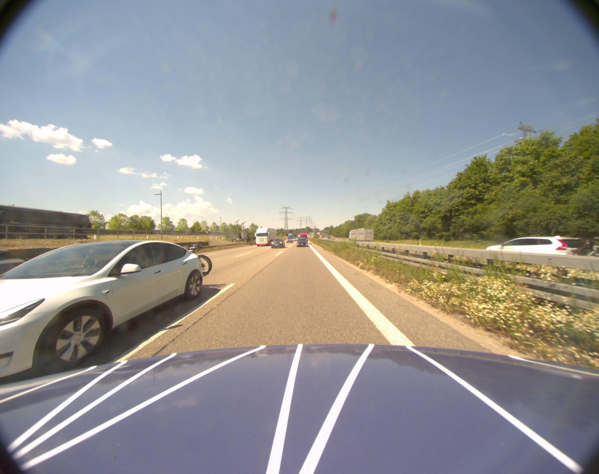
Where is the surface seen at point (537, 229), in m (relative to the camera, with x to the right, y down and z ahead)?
(25.24, -1.00, 22.40)

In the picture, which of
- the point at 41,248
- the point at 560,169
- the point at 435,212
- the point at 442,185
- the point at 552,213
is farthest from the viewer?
the point at 442,185

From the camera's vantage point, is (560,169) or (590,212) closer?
(590,212)

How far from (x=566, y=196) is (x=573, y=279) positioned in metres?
32.3

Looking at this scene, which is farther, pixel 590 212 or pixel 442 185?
pixel 442 185

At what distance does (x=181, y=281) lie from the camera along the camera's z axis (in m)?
5.06

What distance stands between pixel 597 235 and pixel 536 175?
1476cm

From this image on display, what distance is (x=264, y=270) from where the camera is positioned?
36.5 ft

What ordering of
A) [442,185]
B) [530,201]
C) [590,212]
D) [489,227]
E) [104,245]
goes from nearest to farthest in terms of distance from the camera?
[104,245] < [590,212] < [530,201] < [489,227] < [442,185]

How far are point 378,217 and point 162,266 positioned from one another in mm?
77979

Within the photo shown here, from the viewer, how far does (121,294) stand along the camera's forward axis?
11.2 feet

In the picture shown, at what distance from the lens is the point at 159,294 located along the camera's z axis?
426cm

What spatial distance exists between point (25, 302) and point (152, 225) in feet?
256

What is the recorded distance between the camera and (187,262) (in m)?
5.68

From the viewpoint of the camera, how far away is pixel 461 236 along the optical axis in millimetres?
35703

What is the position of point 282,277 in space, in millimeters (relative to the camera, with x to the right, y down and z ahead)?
(-766, 1614, 8839)

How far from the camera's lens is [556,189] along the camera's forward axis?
23545mm

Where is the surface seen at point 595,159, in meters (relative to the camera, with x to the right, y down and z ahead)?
(30.10, -8.14, 21.50)

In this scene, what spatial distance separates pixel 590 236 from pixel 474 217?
44.1 ft

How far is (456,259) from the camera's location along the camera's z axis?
223 inches

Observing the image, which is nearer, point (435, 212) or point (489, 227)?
point (489, 227)

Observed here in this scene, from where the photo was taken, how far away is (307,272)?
9.87 m

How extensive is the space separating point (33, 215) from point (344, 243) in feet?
93.5
